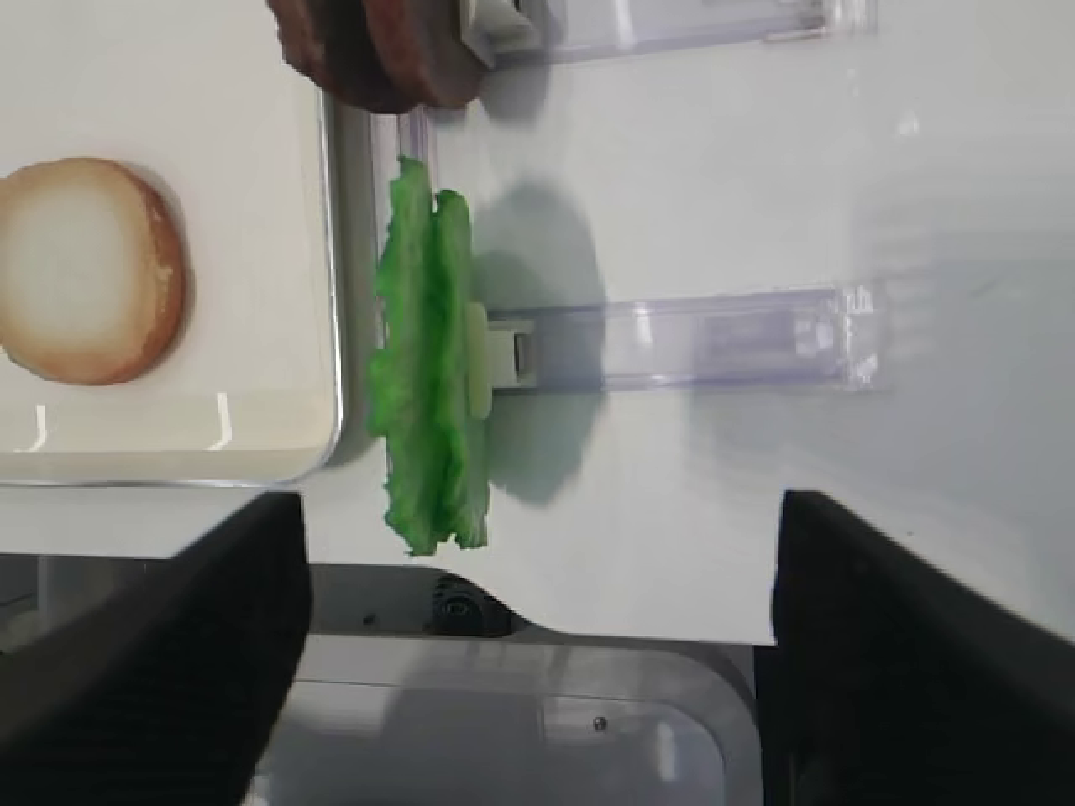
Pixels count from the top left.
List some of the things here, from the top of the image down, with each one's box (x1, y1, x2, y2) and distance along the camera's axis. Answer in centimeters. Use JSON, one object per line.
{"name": "white tray", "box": [0, 0, 343, 484], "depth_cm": 34.8}
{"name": "brown meat patty", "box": [267, 0, 418, 114], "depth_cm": 25.0}
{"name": "brown meat patty", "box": [363, 0, 485, 107], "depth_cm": 24.3}
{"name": "clear plastic holder", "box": [489, 285, 885, 391], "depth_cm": 29.5}

